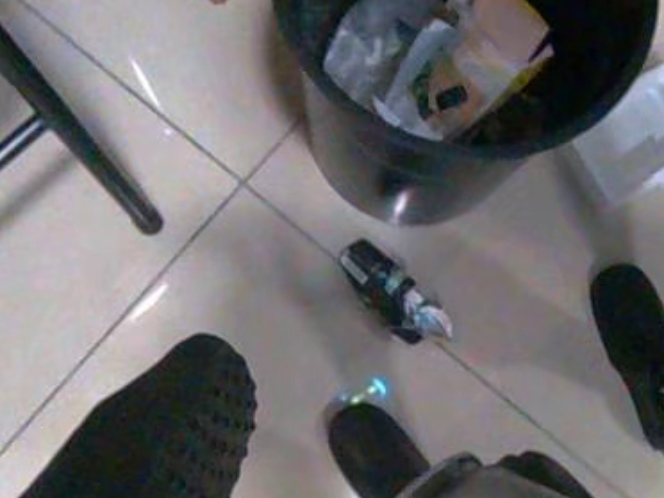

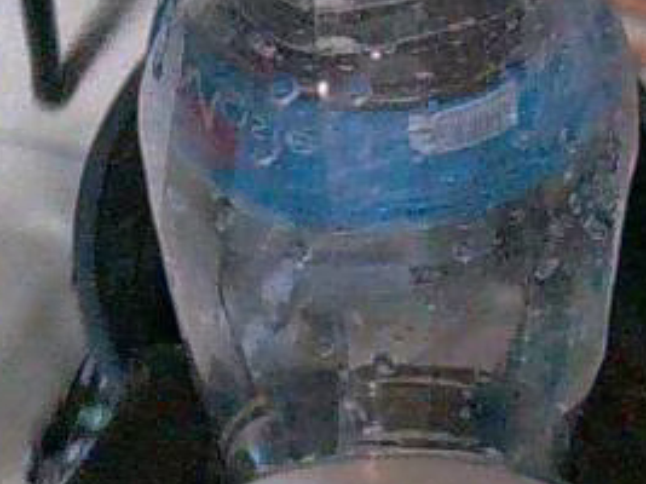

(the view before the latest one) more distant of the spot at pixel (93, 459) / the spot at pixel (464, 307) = spot at pixel (464, 307)
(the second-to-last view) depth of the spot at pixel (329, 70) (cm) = 61
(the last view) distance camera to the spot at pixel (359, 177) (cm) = 8
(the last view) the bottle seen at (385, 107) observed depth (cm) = 8
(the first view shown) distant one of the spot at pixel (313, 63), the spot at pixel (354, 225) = spot at pixel (354, 225)
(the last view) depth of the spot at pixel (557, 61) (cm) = 9
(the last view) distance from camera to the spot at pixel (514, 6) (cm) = 9
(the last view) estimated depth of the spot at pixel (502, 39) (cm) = 9
